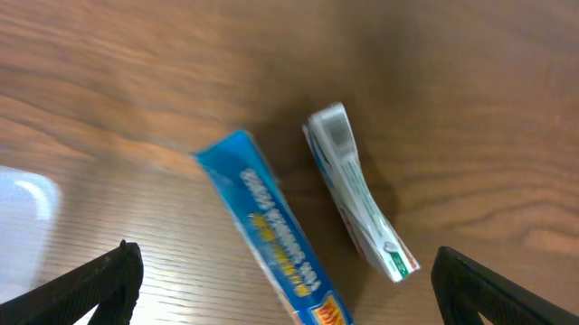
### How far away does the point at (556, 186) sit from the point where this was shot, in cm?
about 27.2 cm

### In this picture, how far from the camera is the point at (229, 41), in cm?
about 23.5 cm

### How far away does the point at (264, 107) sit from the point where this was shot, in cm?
about 23.5 cm

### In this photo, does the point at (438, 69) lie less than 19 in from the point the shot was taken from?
yes

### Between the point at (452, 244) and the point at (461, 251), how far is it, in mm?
about 11 mm

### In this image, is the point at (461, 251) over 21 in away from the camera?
no

